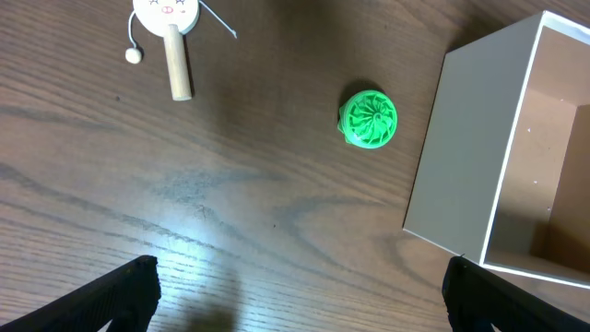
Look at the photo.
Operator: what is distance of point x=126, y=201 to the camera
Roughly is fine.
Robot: 10 inches
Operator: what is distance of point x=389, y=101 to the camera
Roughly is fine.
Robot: 11 inches
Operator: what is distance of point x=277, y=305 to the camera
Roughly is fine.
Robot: 11 inches
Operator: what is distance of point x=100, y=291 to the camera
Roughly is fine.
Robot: 3 inches
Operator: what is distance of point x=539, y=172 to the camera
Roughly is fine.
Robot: 13 inches
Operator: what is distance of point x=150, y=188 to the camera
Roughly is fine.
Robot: 10 inches
